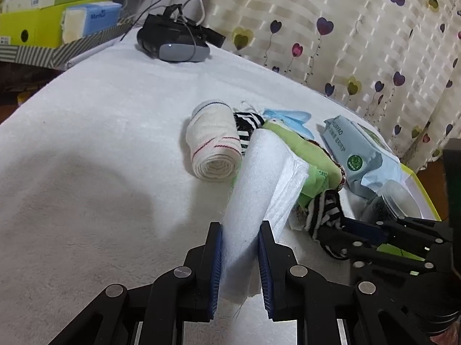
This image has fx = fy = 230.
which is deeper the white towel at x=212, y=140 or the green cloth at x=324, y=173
green cloth

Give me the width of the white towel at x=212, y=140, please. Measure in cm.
4.3

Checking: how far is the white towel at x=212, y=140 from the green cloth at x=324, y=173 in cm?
11.7

